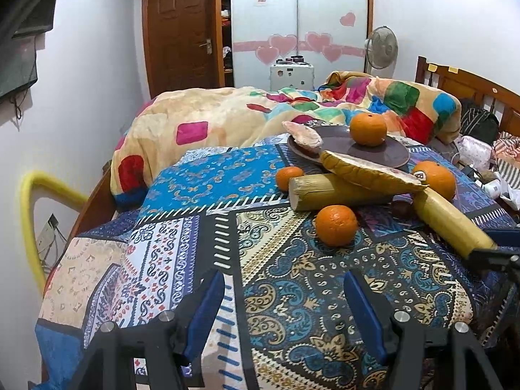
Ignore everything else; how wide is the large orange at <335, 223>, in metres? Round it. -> roughly 0.04 metres
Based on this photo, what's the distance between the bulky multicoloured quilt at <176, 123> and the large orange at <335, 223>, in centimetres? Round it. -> That's roughly 59 centimetres.
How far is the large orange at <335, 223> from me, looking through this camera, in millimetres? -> That's 175 millimetres.
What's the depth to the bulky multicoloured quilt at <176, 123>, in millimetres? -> Depth: 549 millimetres.
